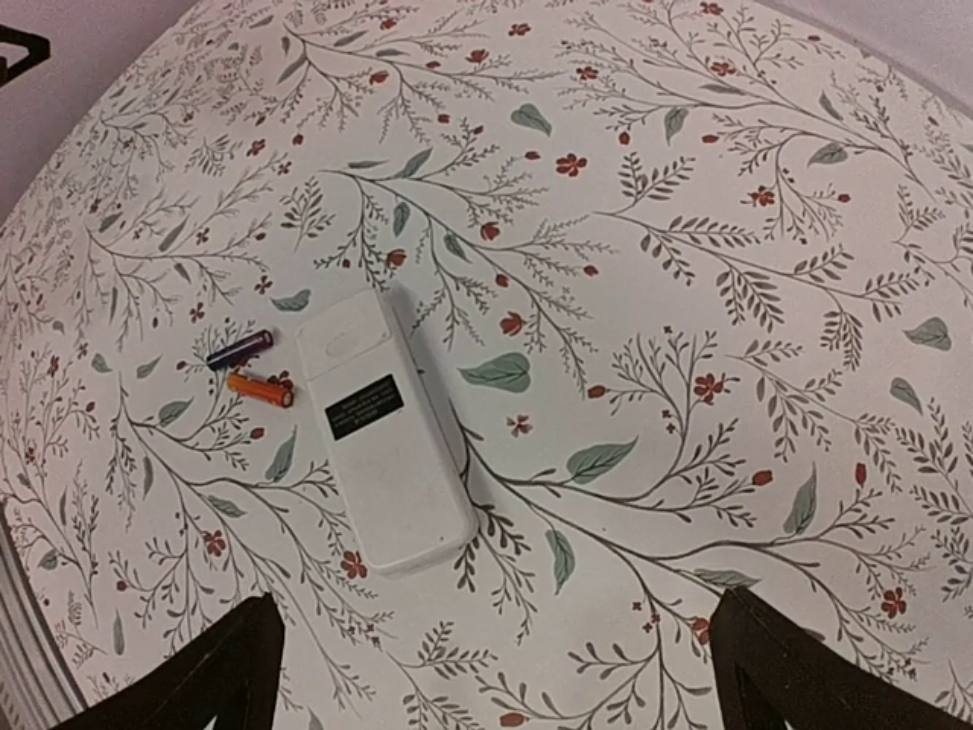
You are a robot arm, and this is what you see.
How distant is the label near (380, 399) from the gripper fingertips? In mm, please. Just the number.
151
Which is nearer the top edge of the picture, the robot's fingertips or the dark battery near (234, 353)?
the dark battery near (234, 353)
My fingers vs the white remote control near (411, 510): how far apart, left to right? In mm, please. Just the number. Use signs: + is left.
34
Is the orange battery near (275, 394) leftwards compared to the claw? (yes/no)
yes
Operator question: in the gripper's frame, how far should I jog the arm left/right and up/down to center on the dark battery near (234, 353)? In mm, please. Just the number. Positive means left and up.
(146, -23)
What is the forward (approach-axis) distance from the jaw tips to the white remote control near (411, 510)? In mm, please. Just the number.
105
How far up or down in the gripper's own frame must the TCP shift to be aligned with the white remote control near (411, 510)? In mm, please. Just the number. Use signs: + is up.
-59
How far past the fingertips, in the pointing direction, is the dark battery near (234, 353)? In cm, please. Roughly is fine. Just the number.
19
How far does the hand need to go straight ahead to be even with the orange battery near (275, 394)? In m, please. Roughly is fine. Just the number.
0.16
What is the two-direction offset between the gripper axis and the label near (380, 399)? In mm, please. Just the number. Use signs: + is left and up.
(49, -25)
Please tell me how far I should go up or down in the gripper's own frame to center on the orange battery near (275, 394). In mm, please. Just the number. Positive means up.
-36
